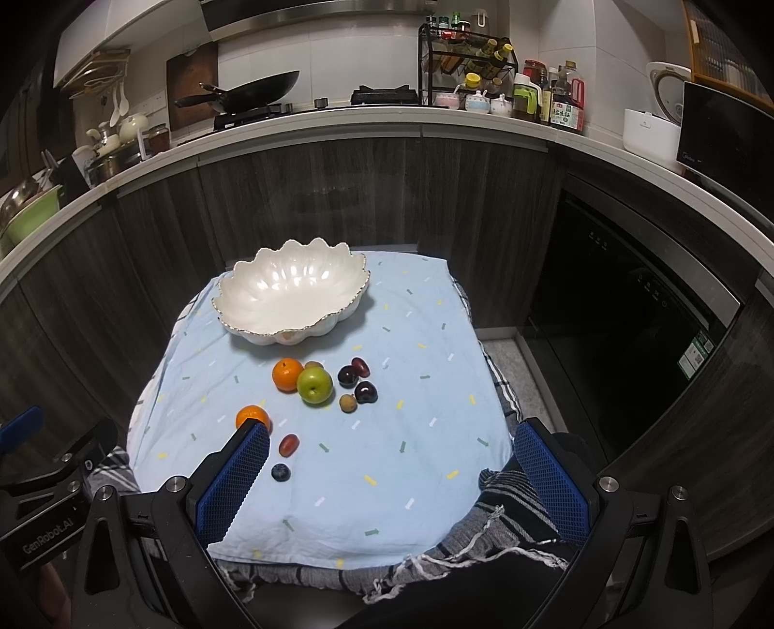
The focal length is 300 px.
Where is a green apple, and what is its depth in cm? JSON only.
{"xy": [315, 383], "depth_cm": 36.3}
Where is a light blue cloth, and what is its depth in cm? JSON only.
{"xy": [382, 479], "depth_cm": 30.4}
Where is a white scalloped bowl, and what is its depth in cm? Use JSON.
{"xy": [289, 295], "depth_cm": 55.6}
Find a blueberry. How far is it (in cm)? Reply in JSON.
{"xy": [280, 472], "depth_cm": 29.5}
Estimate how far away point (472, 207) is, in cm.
74.5
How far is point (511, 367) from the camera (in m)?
1.035
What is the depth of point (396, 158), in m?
0.645
